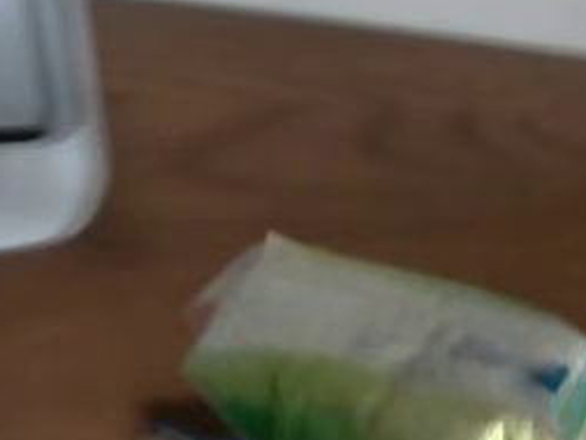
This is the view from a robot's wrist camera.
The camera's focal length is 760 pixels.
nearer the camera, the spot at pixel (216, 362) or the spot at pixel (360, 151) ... The spot at pixel (216, 362)
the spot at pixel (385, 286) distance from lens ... 8.3 cm
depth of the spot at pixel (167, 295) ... 38.7 cm
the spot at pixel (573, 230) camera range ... 56.7 cm
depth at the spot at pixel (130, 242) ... 38.8 cm
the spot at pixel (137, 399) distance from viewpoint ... 35.9 cm
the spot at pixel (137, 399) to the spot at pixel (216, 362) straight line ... 28.9 cm
